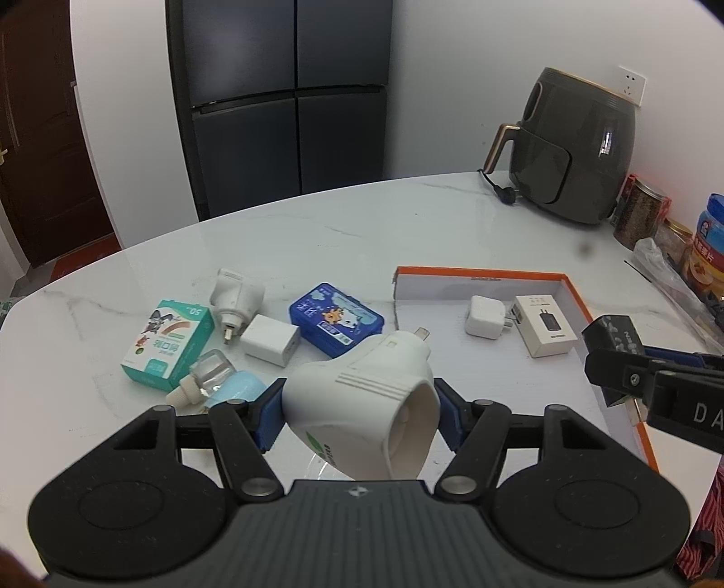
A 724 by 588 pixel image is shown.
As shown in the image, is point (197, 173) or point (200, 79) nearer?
point (200, 79)

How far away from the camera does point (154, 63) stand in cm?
72.6

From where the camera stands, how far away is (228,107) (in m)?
1.00

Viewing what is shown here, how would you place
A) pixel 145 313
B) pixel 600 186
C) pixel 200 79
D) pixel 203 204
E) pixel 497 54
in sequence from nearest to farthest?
pixel 145 313 < pixel 600 186 < pixel 497 54 < pixel 200 79 < pixel 203 204

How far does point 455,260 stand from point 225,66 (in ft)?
3.50

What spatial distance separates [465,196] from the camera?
623 mm

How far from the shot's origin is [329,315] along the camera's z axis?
34.1 cm

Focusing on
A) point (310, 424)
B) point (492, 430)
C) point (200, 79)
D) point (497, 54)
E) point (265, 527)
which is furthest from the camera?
point (200, 79)

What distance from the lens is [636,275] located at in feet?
1.59

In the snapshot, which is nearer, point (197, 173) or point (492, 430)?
point (492, 430)

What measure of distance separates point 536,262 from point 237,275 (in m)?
0.43

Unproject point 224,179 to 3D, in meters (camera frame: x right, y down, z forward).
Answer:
(-0.530, -0.505, 1.172)

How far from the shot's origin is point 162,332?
1.034ft

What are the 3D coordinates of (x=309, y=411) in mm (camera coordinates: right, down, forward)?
(-18, 35, 113)

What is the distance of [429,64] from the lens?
40.30 inches

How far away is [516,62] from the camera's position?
72.5cm

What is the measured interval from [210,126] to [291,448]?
117.5cm

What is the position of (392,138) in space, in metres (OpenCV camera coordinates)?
(0.142, -0.792, 1.422)

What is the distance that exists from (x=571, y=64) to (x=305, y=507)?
102.8 centimetres

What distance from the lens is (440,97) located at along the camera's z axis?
1059 mm

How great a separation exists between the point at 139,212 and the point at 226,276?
1.04 m

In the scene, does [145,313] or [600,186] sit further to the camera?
[600,186]

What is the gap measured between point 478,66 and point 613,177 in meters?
0.66
